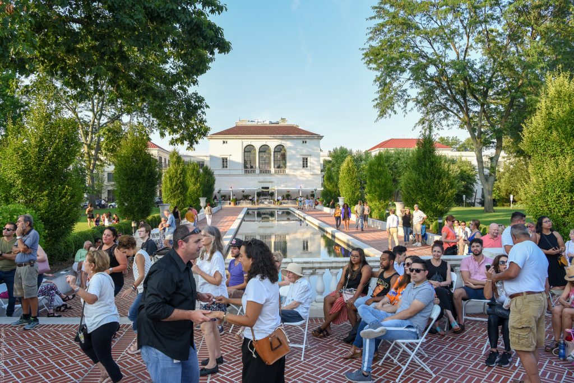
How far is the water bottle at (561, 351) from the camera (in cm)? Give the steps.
Opposite edges: (562, 339), (561, 359)
True size ≈ 24.6 cm
Size in pixels = √((562 − 561)² + (359 − 339)²) = 20 px
Focal length ≈ 370 px
Depth = focal length × true size / size in pixels = 370 × 24.6 / 20 = 455.1 cm
